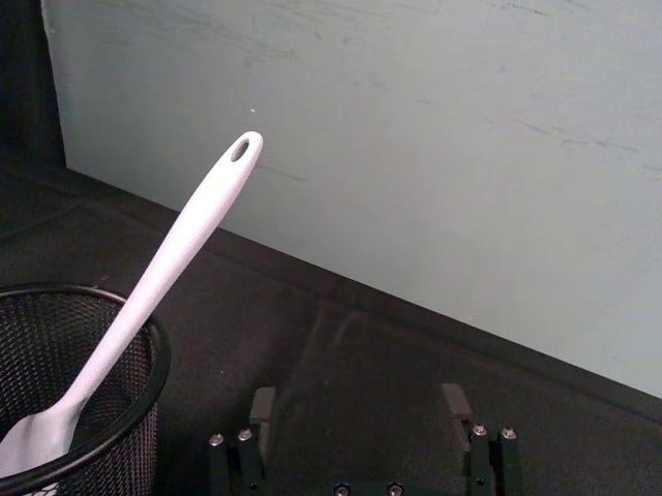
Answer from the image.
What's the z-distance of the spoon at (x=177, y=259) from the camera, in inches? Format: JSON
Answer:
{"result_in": 6.2}
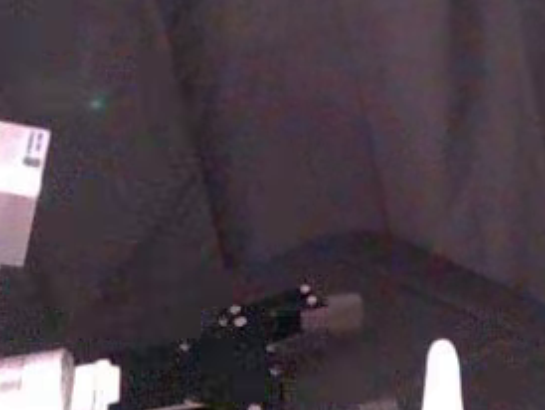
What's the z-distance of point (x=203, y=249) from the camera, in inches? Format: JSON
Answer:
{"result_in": 35.2}
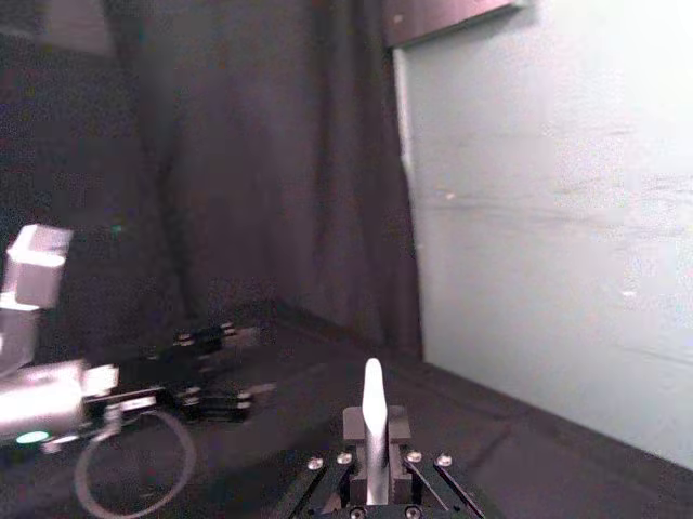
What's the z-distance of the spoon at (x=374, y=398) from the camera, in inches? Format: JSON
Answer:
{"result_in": 5.9}
